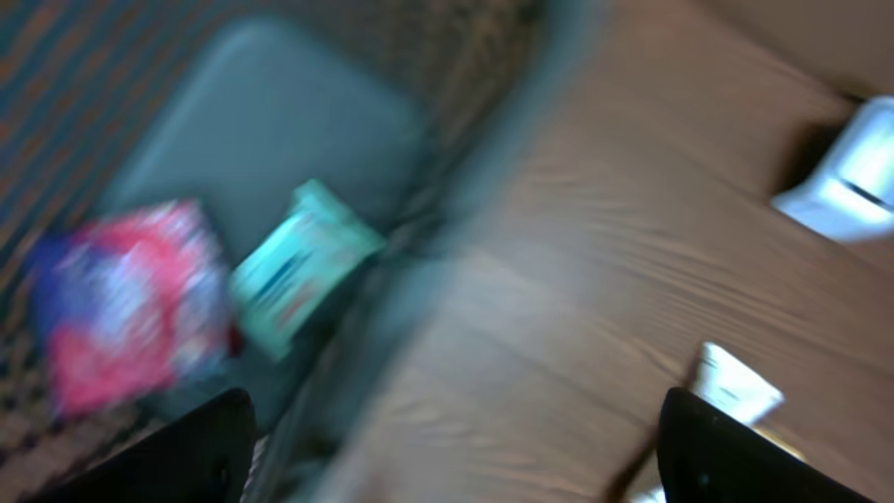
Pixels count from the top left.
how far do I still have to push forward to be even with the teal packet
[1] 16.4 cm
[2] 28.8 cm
2
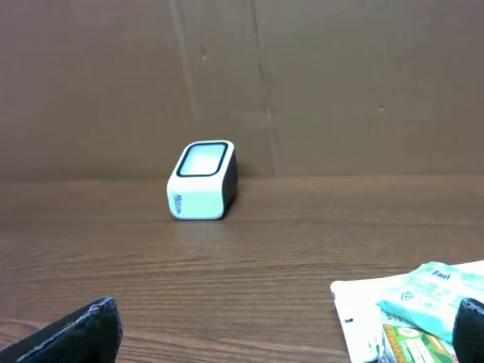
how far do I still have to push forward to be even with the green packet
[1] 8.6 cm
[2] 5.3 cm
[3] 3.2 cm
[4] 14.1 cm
1
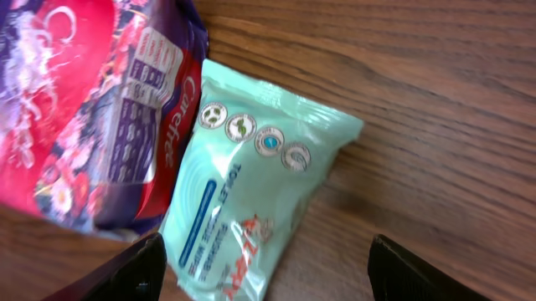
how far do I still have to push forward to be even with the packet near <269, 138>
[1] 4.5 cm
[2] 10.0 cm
1
